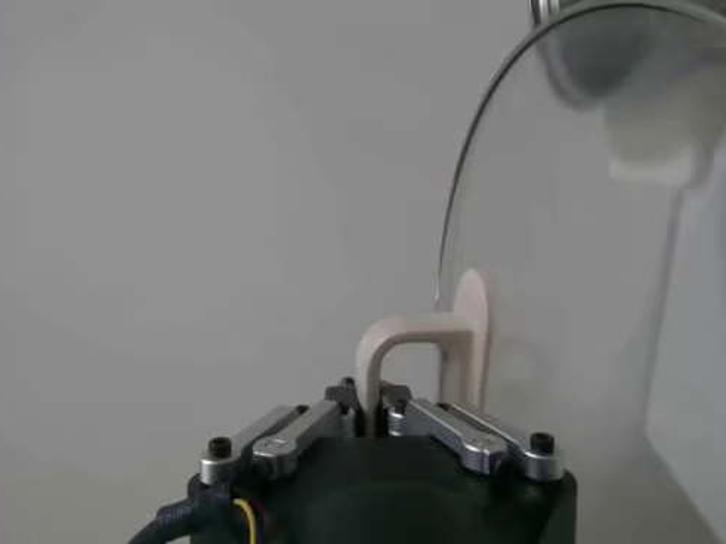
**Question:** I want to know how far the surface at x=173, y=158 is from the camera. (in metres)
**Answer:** Roughly 0.583 m.

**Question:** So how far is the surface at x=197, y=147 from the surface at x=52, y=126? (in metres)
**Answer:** Roughly 0.187 m.

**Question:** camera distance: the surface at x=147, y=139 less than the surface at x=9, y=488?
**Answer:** Yes.

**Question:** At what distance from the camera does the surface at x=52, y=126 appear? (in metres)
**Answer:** Roughly 0.580 m.

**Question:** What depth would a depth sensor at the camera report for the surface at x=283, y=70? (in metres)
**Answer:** Roughly 0.549 m.

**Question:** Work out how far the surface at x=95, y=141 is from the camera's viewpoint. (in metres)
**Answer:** Roughly 0.583 m.

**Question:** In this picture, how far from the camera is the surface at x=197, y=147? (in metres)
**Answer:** Roughly 0.576 m.

